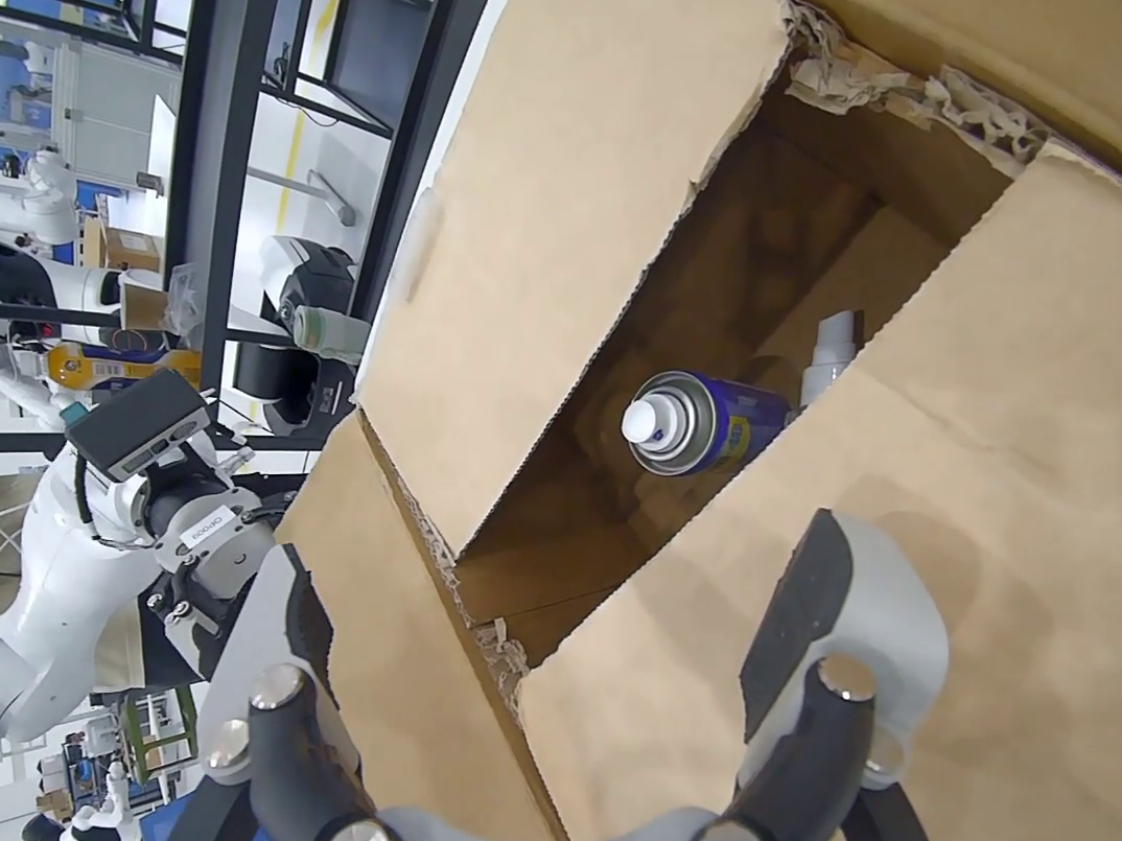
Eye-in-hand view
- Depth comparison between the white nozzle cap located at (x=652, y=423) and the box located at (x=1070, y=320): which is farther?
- the white nozzle cap
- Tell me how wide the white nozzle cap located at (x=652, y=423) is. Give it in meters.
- 0.024 meters
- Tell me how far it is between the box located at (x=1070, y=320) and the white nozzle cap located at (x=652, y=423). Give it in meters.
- 0.131 meters
